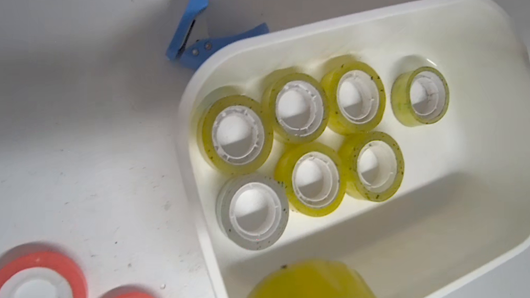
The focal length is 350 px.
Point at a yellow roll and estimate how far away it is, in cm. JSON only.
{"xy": [359, 114], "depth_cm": 26.8}
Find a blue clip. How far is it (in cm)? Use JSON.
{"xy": [195, 53], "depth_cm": 21.7}
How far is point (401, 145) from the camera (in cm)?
28.5
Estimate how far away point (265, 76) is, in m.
0.25
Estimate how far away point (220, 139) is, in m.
0.24
